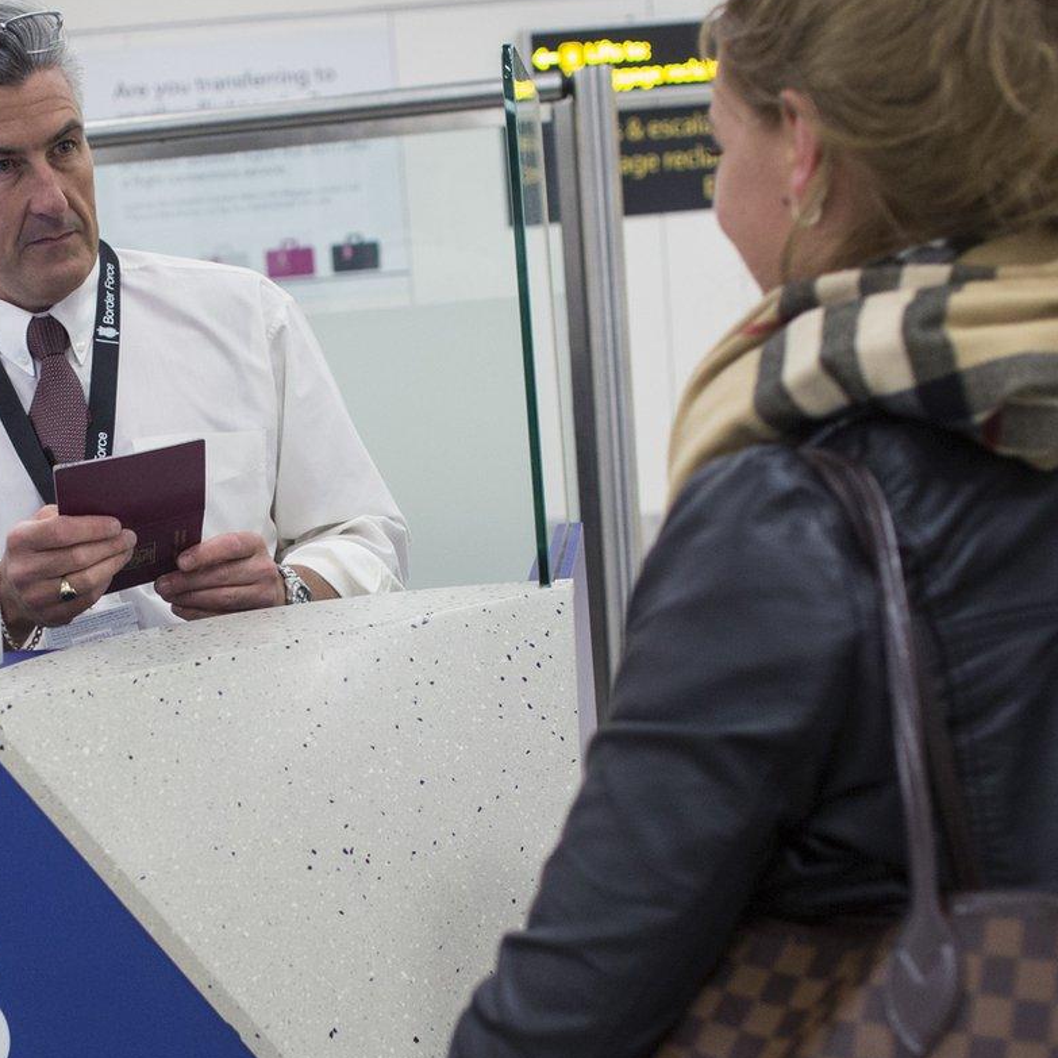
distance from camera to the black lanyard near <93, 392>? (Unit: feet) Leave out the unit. 7.2
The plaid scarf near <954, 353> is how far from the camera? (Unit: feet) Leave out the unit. 3.3
